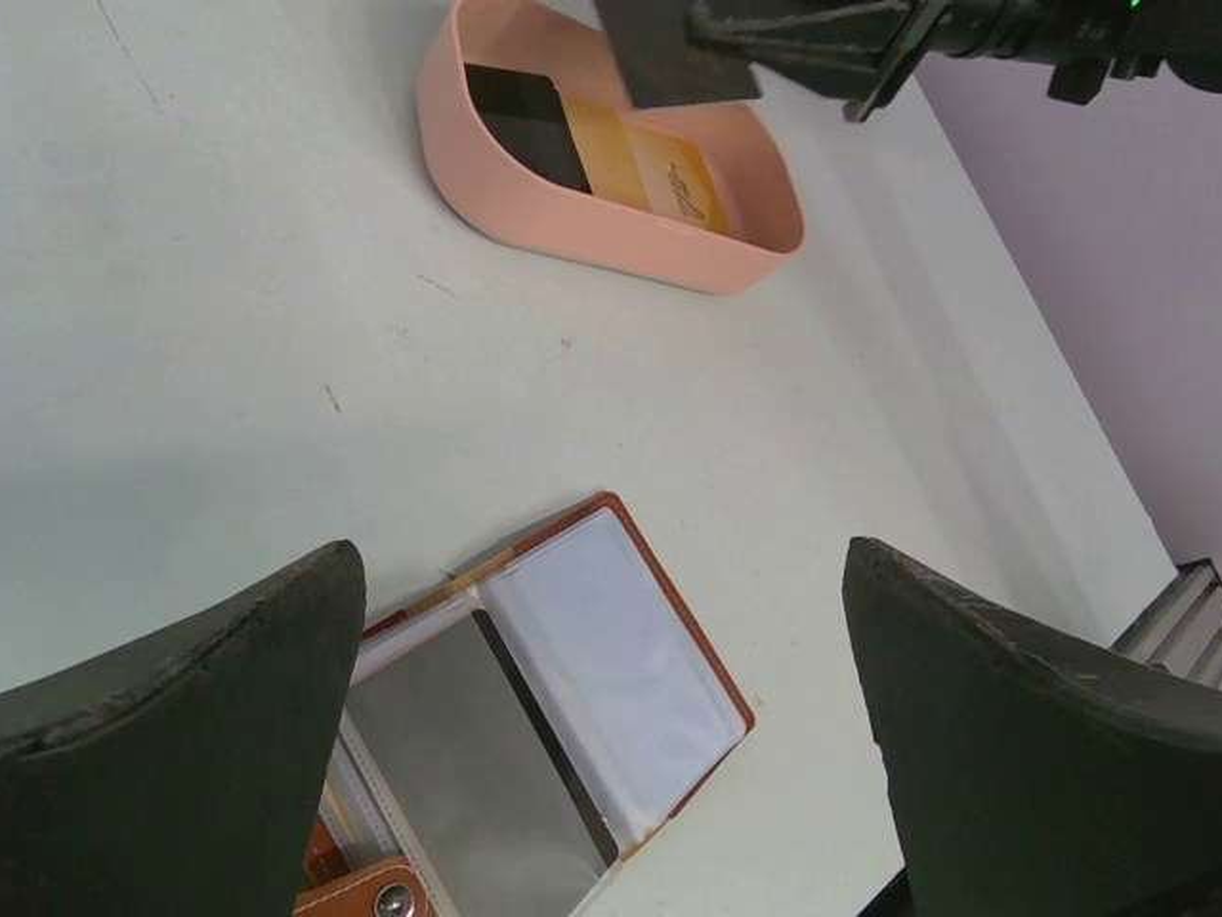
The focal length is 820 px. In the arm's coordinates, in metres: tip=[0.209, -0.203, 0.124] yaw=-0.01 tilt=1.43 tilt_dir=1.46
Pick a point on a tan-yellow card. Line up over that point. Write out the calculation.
Tan-yellow card: pixel (657, 163)
Where the gripper would land: (389, 677)
Gap right in the image: about 0.100 m
Gap up in the image: about 0.265 m
Image right, in the arm's axes = (cos(yaw), sin(yaw)) = (cos(-0.01), sin(-0.01)) = (1.000, -0.010)
Image up, in the arm's axes = (-sin(yaw), cos(yaw)) = (0.010, 1.000)
Move = gap right * image right + gap up * image up = 0.100 * (1.000, -0.010) + 0.265 * (0.010, 1.000) = (0.103, 0.264) m
New position = tip + move = (0.209, -0.203) + (0.103, 0.264) = (0.312, 0.061) m
Length of the move = sqrt(0.103^2 + 0.264^2) = 0.283 m
Already lined up (within 0.02 m)? 0.283 >= 0.02, so no
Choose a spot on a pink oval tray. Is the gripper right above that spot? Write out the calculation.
Pink oval tray: pixel (598, 230)
Where the gripper would land: (389, 677)
Gap right in the image: about 0.057 m
Gap up in the image: about 0.185 m
Image right, in the arm's axes = (cos(yaw), sin(yaw)) = (cos(-0.01), sin(-0.01)) = (1.000, -0.010)
Image up, in the arm's axes = (-sin(yaw), cos(yaw)) = (0.010, 1.000)
Move = gap right * image right + gap up * image up = 0.057 * (1.000, -0.010) + 0.185 * (0.010, 1.000) = (0.059, 0.184) m
New position = tip + move = (0.209, -0.203) + (0.059, 0.184) = (0.268, -0.019) m
Length of the move = sqrt(0.059^2 + 0.184^2) = 0.193 m
Lined up (within 0.02 m)? 0.193 >= 0.02, so no
